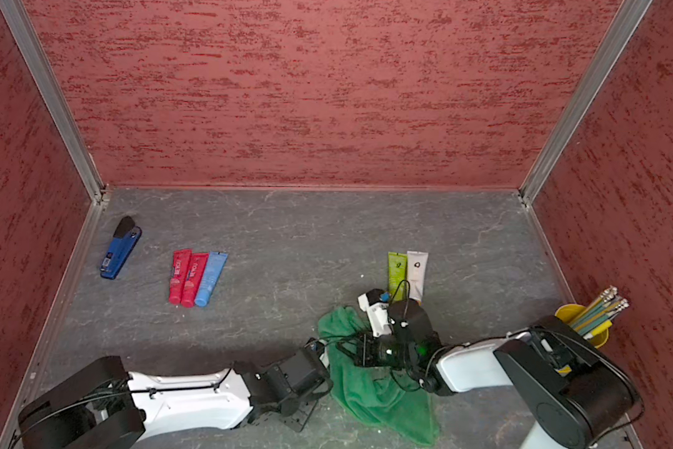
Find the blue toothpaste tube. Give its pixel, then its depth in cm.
(215, 266), 106.1 cm
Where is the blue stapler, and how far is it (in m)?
(127, 234), 1.122 m
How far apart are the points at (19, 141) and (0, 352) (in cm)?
42.1
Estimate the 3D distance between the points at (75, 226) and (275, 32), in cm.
71.2
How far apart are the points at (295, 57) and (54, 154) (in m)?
0.610
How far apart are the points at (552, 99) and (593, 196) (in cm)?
24.2
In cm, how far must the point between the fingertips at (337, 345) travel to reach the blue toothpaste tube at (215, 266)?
33.8
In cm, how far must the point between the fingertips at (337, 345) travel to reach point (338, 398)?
11.0
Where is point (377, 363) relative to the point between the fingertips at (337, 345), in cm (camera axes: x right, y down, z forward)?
6.6, 1.1, -9.1
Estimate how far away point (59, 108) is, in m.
1.040
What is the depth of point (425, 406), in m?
0.858
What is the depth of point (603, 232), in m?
0.985
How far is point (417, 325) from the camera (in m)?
0.758
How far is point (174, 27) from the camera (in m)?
0.912
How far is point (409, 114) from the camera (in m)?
1.074
